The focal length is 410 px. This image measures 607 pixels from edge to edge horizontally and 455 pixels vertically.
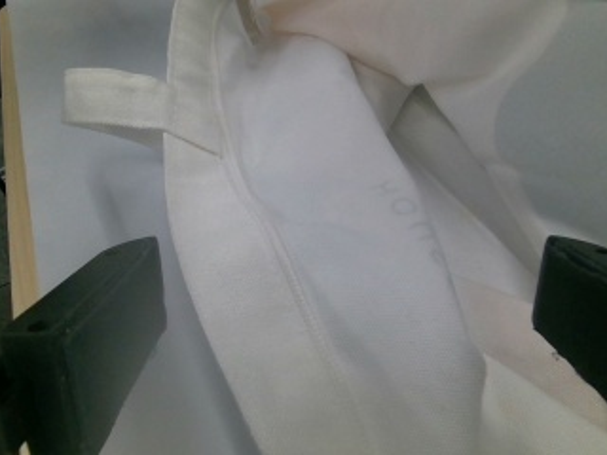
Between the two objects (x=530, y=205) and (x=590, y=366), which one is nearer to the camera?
(x=590, y=366)

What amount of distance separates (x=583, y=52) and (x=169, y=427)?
21.9 centimetres

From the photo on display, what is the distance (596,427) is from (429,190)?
120mm

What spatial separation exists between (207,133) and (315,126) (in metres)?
0.049

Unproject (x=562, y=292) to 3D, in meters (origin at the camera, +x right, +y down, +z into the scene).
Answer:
(0.055, 0.014, 0.086)

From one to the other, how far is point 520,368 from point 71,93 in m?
0.213

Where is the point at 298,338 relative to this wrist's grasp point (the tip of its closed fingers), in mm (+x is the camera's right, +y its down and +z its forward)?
(-12, 26, 8)

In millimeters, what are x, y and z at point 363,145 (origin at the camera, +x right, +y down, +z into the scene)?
(25, -34, 170)

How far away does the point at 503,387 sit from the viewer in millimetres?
138

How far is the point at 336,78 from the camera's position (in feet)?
0.666

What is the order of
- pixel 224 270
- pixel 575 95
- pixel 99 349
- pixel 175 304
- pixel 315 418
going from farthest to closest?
pixel 175 304
pixel 575 95
pixel 224 270
pixel 315 418
pixel 99 349

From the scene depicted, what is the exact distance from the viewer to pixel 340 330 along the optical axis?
12.4cm

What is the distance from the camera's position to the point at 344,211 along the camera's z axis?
0.148 metres

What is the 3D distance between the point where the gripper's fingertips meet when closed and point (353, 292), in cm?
2.2

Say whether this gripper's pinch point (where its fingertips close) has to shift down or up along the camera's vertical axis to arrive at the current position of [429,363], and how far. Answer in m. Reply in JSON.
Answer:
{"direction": "down", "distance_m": 0.032}

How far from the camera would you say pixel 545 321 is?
9.2 cm

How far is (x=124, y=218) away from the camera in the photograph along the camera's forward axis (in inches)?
9.25

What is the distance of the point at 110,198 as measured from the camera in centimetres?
24.5

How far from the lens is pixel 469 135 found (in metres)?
0.197

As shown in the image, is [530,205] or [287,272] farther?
[530,205]

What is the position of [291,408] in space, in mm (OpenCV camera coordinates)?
(-3, 47, 107)

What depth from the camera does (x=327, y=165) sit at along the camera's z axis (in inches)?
6.62

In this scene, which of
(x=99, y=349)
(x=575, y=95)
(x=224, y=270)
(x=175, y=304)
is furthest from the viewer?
(x=175, y=304)

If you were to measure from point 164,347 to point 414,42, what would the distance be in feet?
0.616

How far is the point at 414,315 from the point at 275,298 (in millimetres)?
42

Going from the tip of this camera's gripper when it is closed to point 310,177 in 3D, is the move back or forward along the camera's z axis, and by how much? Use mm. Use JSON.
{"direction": "forward", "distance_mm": 55}

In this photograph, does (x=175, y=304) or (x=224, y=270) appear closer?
(x=224, y=270)
